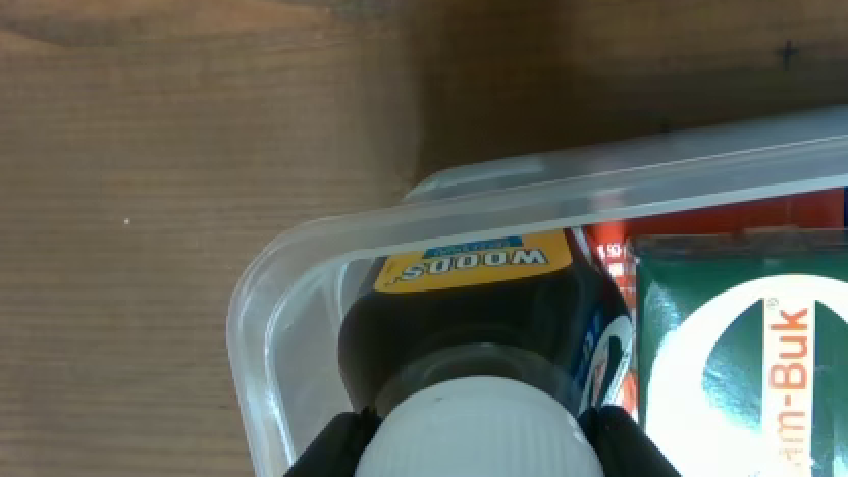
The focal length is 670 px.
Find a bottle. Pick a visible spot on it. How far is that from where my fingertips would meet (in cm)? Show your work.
Where the fingertips would meet: at (455, 445), depth: about 9.5 cm
Bottle: at (486, 333), depth: about 9.1 cm
Ahead = object depth - fingertip depth = 9.1 - 9.5 = -0.4 cm
Right of the fingertips: about 0.4 cm
Down from the fingertips: about -1.7 cm
Straight-line distance = sqrt(ahead^2 + right^2 + down^2) = sqrt((-0.4)^2 + 0.4^2 + (-1.7)^2) = 1.8 cm
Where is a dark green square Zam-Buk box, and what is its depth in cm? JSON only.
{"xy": [789, 319], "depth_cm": 13.9}
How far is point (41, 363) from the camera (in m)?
0.22
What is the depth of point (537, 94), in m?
0.19
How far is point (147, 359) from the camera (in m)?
0.22
